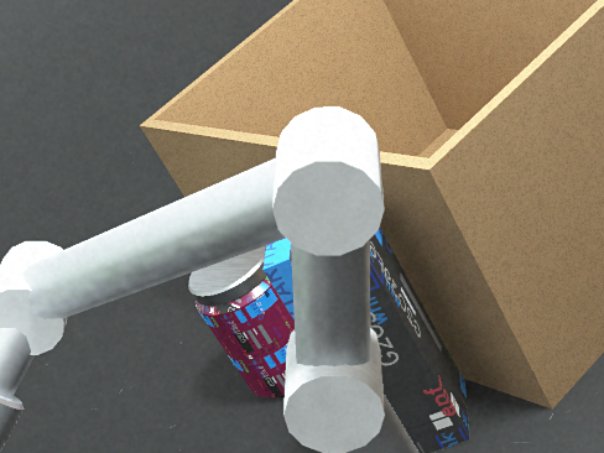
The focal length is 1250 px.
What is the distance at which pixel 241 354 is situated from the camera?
1053 millimetres

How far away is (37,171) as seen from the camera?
1845 mm

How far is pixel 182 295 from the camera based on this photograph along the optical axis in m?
1.32

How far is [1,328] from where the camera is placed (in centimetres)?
87.0

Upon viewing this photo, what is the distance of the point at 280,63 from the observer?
3.923 ft

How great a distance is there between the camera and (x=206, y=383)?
1.16 meters

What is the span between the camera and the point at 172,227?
738 millimetres

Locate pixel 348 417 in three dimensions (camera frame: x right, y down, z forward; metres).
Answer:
(0.027, 0.110, 0.718)

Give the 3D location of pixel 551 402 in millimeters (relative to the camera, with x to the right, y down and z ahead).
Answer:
(180, 128, 905)

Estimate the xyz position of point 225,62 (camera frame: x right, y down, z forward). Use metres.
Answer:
(-0.071, -0.153, 1.161)

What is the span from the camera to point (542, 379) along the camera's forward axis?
2.940 feet

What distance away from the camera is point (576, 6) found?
41.59 inches
